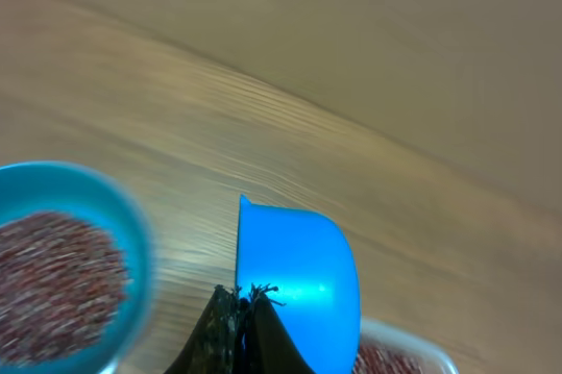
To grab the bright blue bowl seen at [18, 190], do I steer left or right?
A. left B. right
A
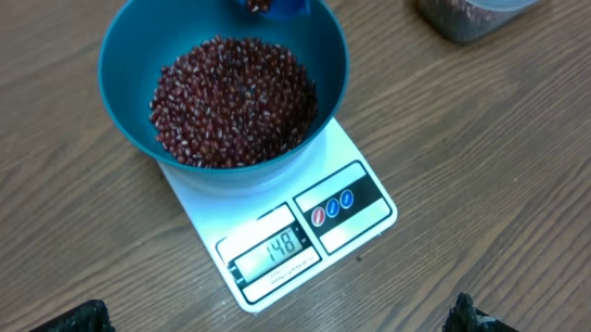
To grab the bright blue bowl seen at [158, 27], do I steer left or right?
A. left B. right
A
